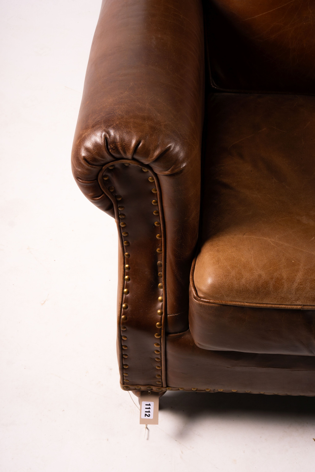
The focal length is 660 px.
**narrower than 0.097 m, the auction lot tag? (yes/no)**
yes

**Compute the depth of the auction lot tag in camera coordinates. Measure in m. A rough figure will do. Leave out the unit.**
1.4

